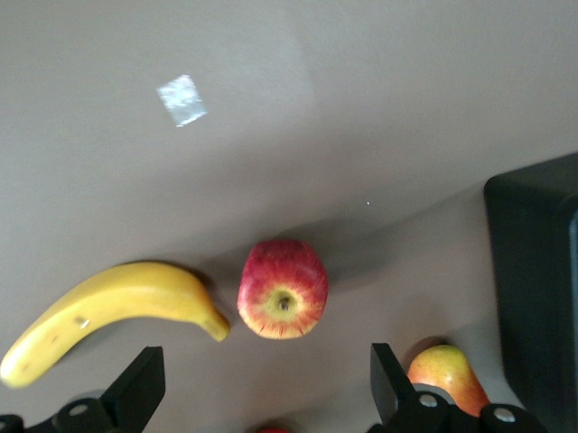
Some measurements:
> open gripper how much for the apple at column 284, row 289, in cm?
6.0 cm
> Tell me the distance from the viewpoint to the apple at column 284, row 289. Use cm.
23.6 cm
> In the actual world, the apple at column 284, row 289 is how far from the banana at column 141, row 289, in cm?
11.0 cm
